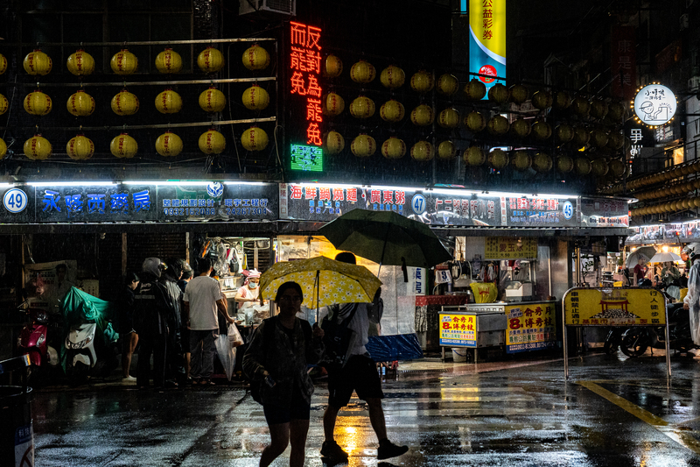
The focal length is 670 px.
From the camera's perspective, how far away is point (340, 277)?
695 cm

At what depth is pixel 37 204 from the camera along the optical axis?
568 inches

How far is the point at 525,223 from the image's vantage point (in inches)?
697

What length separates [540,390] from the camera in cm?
1135

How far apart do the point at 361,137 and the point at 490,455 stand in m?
9.69

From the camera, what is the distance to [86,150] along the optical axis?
47.1 feet

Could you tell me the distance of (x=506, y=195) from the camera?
1752cm

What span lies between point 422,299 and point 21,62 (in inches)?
438

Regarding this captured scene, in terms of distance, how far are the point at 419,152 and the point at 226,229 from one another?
16.8 feet

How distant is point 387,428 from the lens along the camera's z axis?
28.4 ft

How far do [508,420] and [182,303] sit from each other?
22.3 feet

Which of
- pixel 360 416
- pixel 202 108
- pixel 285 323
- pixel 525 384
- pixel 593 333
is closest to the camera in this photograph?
pixel 285 323

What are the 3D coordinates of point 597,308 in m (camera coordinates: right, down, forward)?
(4.56, 1.39, 12.32)

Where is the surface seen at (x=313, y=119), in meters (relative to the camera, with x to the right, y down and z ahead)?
(-0.81, -2.55, 14.97)

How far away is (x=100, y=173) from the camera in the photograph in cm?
1463

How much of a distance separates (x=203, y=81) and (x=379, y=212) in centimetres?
810

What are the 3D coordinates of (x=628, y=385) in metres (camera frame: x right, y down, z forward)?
(4.89, 2.66, 11.72)

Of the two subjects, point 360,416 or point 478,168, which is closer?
point 360,416

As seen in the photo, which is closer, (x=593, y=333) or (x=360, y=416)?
(x=360, y=416)

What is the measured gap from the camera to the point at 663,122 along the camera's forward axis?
21.8 metres

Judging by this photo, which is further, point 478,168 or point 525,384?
point 478,168

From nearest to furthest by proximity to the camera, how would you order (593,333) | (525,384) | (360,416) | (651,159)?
(360,416)
(525,384)
(593,333)
(651,159)

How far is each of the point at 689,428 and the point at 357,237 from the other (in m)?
4.83
